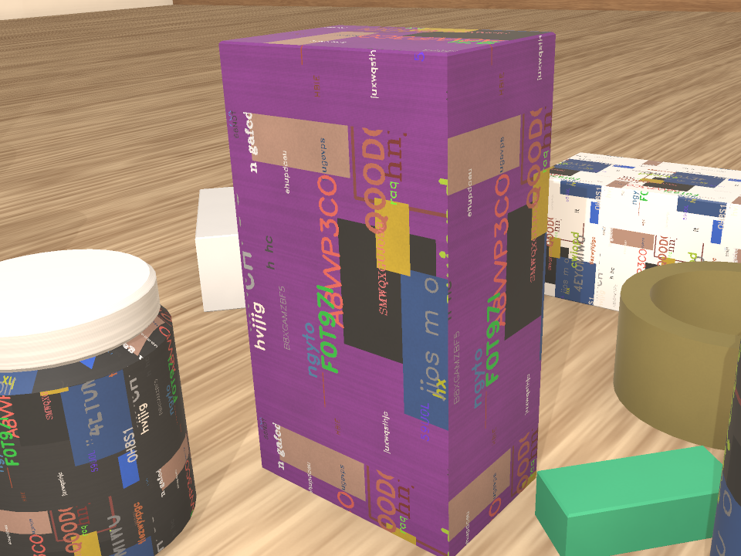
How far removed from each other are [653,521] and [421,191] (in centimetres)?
14.6

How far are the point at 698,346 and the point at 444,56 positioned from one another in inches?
7.23

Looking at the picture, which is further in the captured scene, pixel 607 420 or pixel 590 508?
pixel 607 420

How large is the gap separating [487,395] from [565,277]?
0.745 feet

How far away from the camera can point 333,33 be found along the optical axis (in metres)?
0.293

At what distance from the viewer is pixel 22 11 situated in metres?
3.342

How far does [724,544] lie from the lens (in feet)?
0.730

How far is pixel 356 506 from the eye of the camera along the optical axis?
31.4 centimetres

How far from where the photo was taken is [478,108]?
24.3cm

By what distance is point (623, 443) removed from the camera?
35.6cm

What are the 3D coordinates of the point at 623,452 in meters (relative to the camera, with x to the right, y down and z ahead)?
(0.108, 0.074, 0.349)

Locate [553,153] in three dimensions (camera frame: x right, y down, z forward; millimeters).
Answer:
(190, -129, 853)

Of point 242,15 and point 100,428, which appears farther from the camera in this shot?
point 242,15

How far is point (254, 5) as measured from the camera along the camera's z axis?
11.655 ft

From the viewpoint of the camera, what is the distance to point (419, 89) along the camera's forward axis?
0.235m

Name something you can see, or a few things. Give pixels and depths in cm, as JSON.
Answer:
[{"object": "box", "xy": [629, 502], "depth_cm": 28.5}]

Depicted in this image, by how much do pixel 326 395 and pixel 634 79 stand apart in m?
1.129

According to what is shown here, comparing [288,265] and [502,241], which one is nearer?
[502,241]
